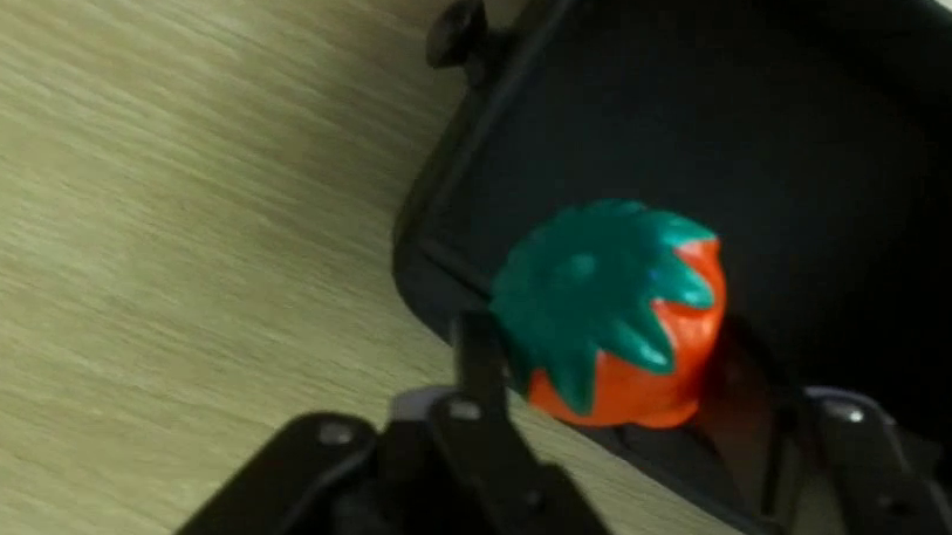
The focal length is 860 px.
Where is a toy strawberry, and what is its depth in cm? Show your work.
Position in the image: (617, 310)
Edge pixels: (492, 290), (718, 335)
Size in the image = √((718 − 492)² + (335 − 290)²) = 230 px
Actual size ≈ 4.3 cm
Distance = focal length × actual size ÷ size in the image = 860 × 4.3 ÷ 230 = 16.1 cm
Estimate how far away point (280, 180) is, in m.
0.289
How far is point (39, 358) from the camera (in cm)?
30.1
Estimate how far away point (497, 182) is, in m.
0.284
